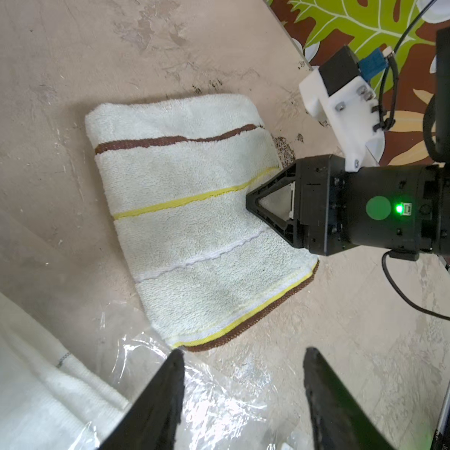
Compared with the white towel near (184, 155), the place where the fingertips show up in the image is lower.
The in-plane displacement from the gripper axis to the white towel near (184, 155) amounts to 59 millimeters to the left and 33 millimeters up.
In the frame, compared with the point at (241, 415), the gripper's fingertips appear higher.
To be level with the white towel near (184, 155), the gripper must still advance 169 millimeters.
